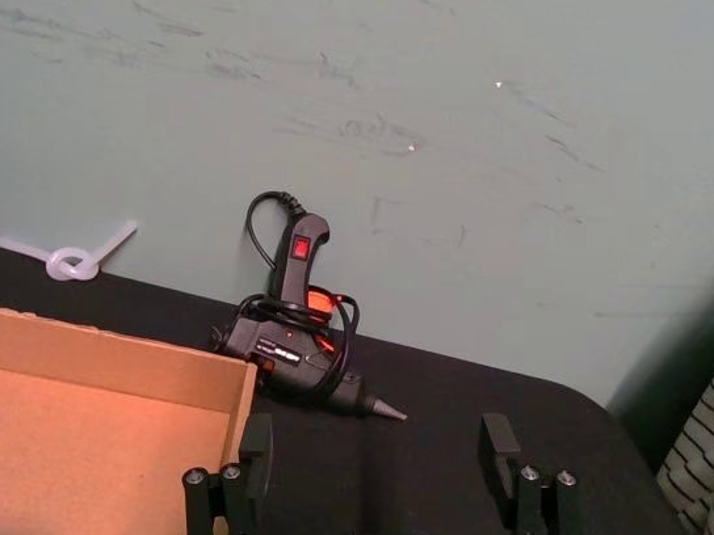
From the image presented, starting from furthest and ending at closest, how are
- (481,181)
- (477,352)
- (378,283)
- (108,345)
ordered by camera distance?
(477,352) → (378,283) → (481,181) → (108,345)

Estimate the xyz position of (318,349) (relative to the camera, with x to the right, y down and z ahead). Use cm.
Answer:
(-2.3, 5.0, 31.3)

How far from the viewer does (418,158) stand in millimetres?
328

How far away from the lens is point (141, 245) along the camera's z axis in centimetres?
35.5

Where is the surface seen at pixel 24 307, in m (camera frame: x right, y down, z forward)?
(-0.206, 0.025, 0.318)

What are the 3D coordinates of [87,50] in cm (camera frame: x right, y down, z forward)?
(-15.3, -12.4, 29.4)

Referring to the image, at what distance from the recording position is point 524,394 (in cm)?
40.0

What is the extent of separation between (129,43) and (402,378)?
0.894 feet

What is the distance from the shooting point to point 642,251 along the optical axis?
36.9cm

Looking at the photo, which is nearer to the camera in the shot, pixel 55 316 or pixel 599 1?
pixel 599 1

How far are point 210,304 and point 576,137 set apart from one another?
27.2 cm

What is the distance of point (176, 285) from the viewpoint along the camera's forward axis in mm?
372

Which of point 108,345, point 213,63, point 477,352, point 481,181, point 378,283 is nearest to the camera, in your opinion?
point 108,345

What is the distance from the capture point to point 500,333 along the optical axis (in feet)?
1.31

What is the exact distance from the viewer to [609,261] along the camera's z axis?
0.37m

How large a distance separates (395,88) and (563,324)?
0.22 metres

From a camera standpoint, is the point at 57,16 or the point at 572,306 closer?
the point at 57,16

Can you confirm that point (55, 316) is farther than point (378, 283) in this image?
No

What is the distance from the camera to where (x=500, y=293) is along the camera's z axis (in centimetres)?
38.1

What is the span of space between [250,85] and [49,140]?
13.2 cm

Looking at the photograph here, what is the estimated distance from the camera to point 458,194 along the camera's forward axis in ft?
1.12

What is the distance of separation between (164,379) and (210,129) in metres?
0.15

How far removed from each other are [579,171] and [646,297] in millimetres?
124
